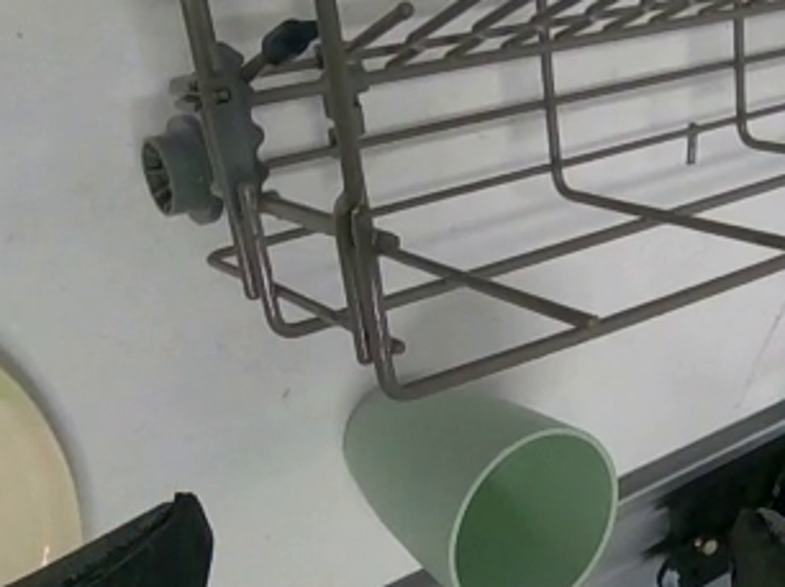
Can you tell me if the cup is too wide for a gripper that opens to 20 centimetres? Write 1 for yes and 0 for no.
0
Toward which side of the image, left or right, must the cup move to be horizontally centred?
left
